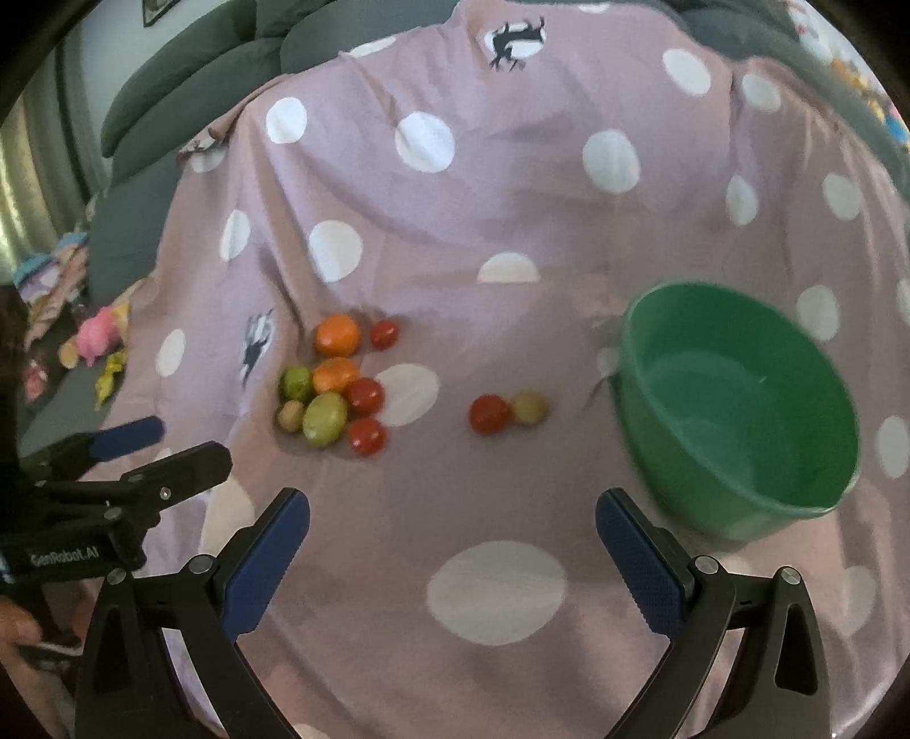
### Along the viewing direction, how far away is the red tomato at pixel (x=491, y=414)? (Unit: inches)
9.4 inches.

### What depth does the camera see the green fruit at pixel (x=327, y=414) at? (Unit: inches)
10.0 inches.

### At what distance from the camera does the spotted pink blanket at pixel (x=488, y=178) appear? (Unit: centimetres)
31.6 centimetres.

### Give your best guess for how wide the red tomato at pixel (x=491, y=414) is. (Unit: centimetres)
3.0 centimetres.

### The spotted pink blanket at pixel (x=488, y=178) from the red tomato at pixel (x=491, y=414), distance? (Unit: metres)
0.248 metres.

